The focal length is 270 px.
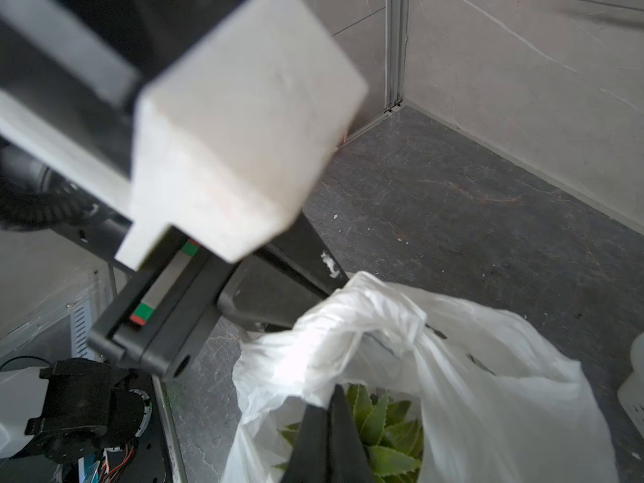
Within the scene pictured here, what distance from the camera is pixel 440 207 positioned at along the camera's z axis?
0.482 m

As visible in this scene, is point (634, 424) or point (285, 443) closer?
point (285, 443)

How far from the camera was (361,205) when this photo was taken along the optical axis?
1.724 ft

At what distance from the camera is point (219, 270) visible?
0.094 metres

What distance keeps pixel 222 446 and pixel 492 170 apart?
0.605 m

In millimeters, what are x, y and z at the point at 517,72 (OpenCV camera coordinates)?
(328, -264, 441)

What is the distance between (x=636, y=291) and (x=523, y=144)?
0.278 metres

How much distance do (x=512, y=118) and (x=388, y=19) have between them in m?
0.326

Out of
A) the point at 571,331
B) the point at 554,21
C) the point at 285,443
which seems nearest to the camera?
the point at 285,443

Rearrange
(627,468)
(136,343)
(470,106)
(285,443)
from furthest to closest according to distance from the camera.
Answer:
(470,106), (627,468), (285,443), (136,343)

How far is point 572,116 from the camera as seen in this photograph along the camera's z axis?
15.94 inches

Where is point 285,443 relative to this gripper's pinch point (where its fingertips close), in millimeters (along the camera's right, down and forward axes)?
(-20, 32, 25)

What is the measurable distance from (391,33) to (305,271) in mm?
676

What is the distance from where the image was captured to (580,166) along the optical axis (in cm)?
43.0

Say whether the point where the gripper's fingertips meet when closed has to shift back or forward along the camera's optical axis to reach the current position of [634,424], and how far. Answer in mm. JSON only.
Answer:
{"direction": "forward", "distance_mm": 185}

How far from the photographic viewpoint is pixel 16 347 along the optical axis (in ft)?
1.668

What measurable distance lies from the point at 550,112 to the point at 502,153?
96 mm

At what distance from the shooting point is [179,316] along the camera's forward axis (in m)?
0.088

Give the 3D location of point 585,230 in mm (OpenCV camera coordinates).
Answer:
(406, -16, 401)

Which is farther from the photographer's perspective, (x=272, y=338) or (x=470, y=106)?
(x=470, y=106)

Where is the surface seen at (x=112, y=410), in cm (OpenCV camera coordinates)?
(-26.4, 19.9, 35.1)

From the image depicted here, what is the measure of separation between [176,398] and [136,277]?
410 mm

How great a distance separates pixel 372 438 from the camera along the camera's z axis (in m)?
0.115

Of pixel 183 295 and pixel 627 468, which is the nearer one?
pixel 183 295

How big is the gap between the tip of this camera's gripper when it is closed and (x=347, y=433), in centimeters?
2.6

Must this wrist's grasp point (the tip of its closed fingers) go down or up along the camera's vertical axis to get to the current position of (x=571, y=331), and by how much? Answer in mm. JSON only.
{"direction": "down", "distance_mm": 57}

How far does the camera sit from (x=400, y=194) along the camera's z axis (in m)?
0.518
